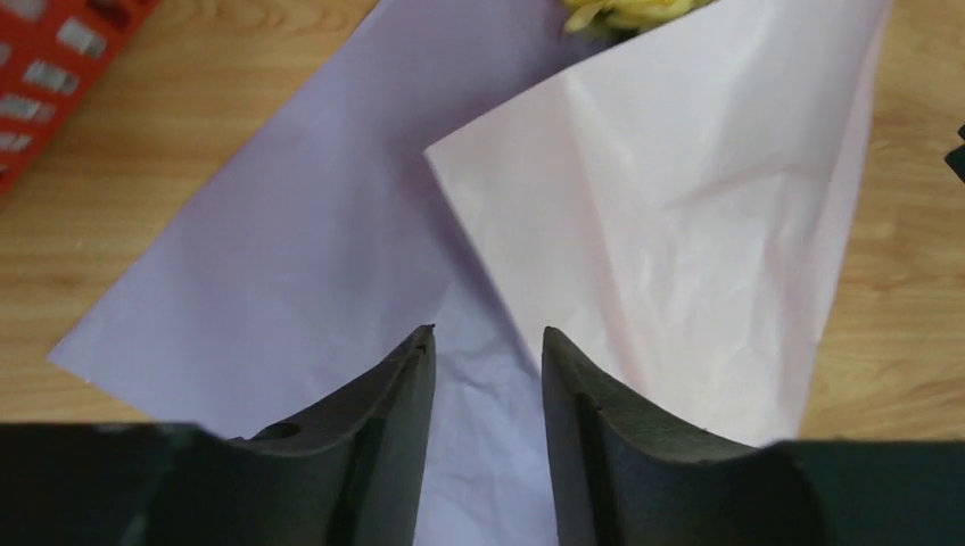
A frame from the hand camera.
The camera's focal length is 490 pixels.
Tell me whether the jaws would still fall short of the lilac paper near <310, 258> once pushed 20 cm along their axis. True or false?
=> false
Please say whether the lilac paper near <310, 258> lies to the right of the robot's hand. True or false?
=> false
